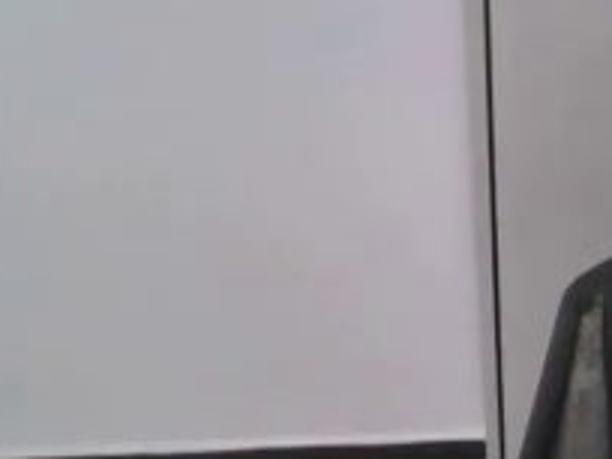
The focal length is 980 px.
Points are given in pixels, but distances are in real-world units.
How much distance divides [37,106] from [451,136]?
0.955 feet

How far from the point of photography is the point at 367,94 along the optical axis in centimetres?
72.8

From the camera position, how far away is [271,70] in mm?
726

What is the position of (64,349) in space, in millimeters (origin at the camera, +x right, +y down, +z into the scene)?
(-203, 107, 926)

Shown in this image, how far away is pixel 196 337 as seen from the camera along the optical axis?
90.2 cm

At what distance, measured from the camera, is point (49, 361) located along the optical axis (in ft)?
3.084

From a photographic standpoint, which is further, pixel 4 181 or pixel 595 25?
pixel 4 181

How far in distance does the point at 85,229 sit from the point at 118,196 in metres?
0.045

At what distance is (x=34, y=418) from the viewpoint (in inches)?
39.01

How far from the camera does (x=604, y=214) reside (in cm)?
45.8

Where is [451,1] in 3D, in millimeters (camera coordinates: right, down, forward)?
(99, -153, 675)

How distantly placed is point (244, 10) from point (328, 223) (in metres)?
0.183

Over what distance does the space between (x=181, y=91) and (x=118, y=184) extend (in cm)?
10.0

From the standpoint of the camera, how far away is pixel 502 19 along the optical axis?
40.0 centimetres

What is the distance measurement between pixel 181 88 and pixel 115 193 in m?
0.112

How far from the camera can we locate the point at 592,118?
0.426 meters

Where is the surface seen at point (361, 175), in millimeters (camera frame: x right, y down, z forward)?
(44, -41, 771)

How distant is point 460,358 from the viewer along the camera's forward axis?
2.898ft

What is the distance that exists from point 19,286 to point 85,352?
84 mm
